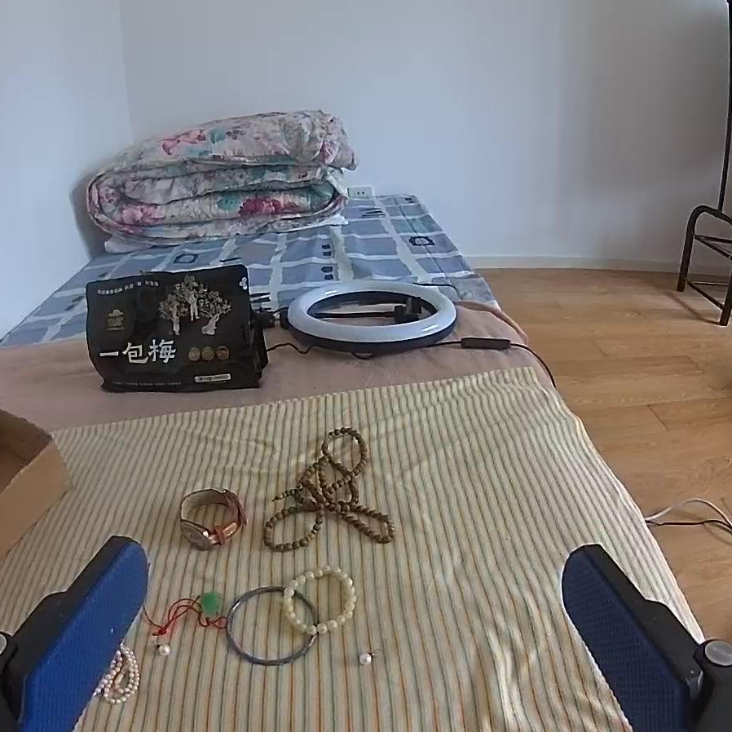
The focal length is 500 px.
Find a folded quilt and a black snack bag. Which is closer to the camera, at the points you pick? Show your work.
Folded quilt: at (223, 170), depth ≈ 121.7 cm
Black snack bag: at (177, 338), depth ≈ 60.9 cm
Comparison: 60.9 < 121.7
Answer: black snack bag
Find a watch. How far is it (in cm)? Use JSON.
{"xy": [213, 522], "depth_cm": 43.2}
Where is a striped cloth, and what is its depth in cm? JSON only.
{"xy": [428, 726], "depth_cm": 27.1}
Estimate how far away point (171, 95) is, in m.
1.473
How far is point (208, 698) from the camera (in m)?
0.291
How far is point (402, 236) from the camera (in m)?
1.233
